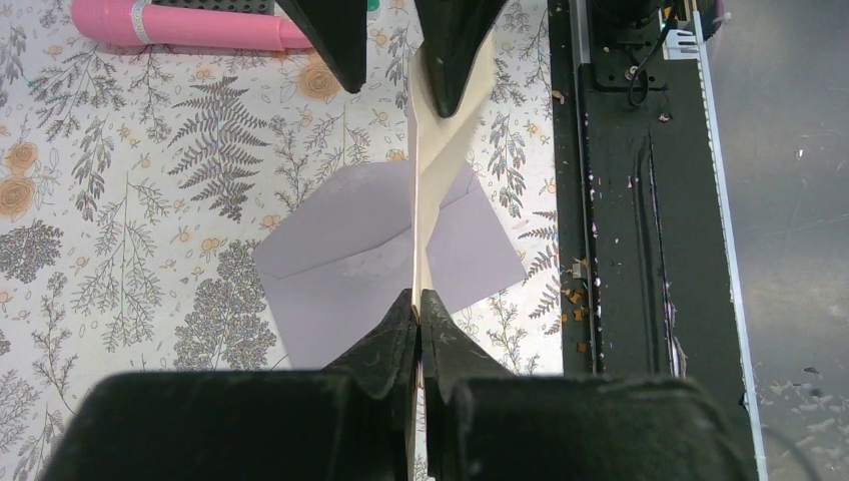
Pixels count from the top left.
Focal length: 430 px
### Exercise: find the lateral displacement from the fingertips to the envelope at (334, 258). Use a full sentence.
To be in line with the envelope at (334, 258), the fingertips should slide 8.1 cm left.

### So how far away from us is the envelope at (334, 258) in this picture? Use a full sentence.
The image puts the envelope at (334, 258) at a depth of 39.1 cm.

